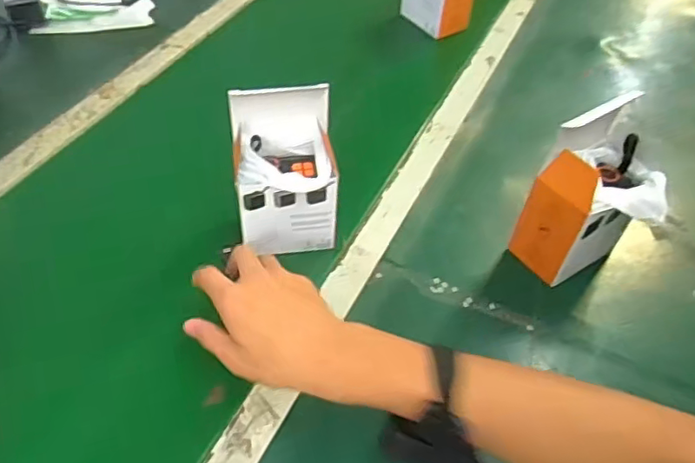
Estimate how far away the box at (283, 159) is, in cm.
59.8
